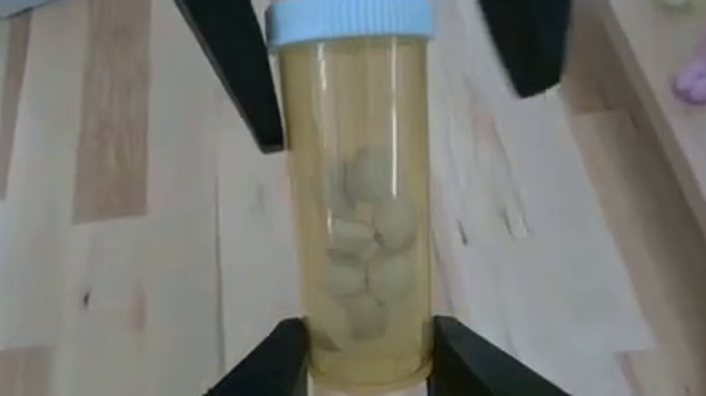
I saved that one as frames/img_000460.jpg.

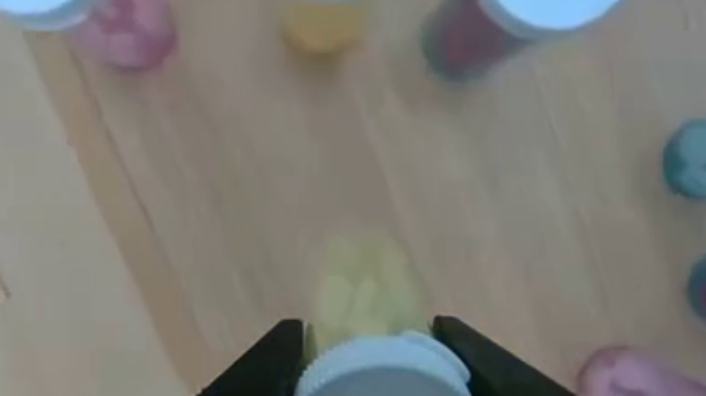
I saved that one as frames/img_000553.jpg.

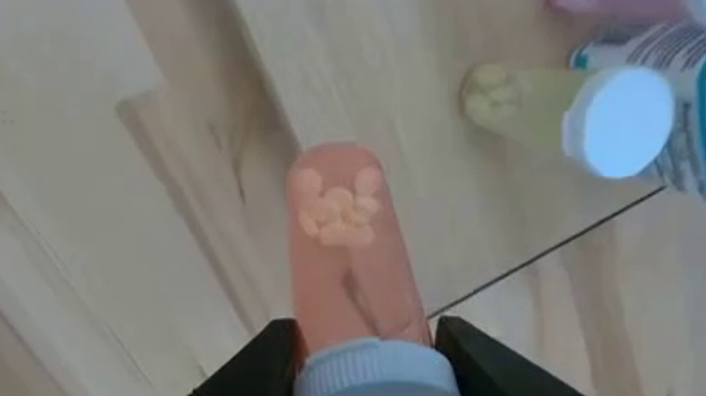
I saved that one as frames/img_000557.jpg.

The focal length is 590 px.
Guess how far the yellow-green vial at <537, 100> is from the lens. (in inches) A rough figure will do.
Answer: 7 inches
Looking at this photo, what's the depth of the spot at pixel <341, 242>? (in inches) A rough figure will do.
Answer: 4 inches
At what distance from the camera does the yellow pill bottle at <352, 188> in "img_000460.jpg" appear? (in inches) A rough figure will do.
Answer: 3 inches
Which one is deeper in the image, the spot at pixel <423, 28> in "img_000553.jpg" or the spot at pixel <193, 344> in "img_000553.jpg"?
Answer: The spot at pixel <193, 344> in "img_000553.jpg"
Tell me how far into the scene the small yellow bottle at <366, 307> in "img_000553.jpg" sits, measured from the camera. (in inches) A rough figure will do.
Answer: 6 inches
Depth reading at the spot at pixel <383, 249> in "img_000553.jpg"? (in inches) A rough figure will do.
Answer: 6 inches
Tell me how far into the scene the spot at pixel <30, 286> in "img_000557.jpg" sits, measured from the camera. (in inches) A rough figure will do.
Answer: 8 inches
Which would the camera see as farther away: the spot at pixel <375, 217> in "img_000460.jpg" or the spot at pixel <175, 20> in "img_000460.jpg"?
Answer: The spot at pixel <175, 20> in "img_000460.jpg"
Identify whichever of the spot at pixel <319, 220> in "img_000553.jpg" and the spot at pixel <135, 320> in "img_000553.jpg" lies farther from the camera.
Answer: The spot at pixel <135, 320> in "img_000553.jpg"
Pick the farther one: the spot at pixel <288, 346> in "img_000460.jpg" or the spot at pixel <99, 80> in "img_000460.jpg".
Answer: The spot at pixel <99, 80> in "img_000460.jpg"
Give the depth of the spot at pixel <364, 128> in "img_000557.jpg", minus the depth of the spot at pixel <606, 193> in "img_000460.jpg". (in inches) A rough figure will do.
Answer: -6 inches
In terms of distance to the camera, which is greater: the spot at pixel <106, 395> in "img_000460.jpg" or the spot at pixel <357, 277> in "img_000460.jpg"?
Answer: The spot at pixel <106, 395> in "img_000460.jpg"
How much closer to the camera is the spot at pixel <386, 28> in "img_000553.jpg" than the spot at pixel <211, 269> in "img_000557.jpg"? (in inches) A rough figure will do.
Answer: 3 inches
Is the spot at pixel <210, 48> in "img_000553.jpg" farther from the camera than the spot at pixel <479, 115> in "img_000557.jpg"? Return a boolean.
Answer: False
